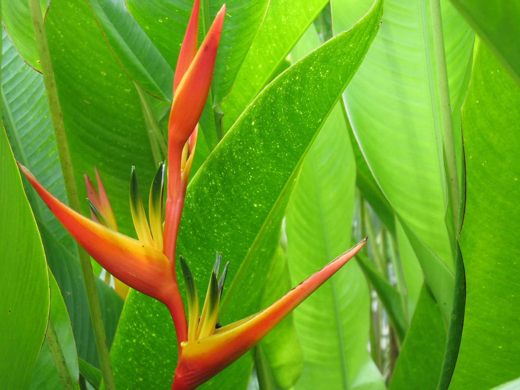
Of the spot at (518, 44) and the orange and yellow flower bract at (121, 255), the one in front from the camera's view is the spot at (518, 44).
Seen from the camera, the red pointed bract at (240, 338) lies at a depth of 17 inches.
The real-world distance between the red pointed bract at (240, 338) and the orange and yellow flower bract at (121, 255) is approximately 4 inches.
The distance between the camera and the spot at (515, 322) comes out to 22 inches.
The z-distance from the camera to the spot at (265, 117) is 21 inches.
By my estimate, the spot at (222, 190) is 21 inches from the camera.
